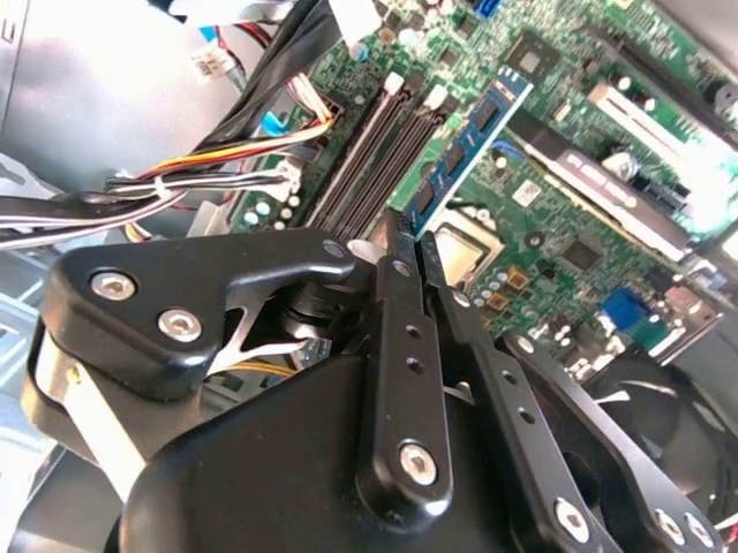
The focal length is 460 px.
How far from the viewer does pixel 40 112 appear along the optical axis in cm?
25.7

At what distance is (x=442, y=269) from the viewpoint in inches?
5.73

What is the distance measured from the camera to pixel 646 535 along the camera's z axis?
0.078 meters

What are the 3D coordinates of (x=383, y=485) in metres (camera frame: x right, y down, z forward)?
(0.002, 0.029, 0.063)

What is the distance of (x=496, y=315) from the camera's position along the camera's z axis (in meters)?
0.298

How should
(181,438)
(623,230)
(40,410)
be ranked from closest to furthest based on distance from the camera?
(181,438)
(40,410)
(623,230)

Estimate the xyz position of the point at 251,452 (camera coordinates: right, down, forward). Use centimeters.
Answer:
(-1.6, 2.6, 6.5)

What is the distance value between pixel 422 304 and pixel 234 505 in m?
0.082

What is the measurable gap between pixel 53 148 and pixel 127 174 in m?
0.044

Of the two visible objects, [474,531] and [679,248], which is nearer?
[474,531]

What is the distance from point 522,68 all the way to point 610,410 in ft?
0.606

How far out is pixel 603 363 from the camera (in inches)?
10.48

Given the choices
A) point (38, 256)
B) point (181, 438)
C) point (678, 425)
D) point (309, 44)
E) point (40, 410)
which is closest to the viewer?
point (181, 438)

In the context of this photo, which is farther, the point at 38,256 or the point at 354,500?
the point at 38,256

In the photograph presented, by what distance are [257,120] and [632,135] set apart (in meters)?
0.190

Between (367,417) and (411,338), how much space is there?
2.5 centimetres

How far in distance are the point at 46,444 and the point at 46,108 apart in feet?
0.628

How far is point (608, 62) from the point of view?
0.219 meters

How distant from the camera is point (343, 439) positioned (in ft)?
0.241

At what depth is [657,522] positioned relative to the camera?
79mm

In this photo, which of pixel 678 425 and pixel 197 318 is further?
pixel 678 425

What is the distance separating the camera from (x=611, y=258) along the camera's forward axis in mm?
275

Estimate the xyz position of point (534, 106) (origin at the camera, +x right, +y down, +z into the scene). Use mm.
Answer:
(85, -85, 232)
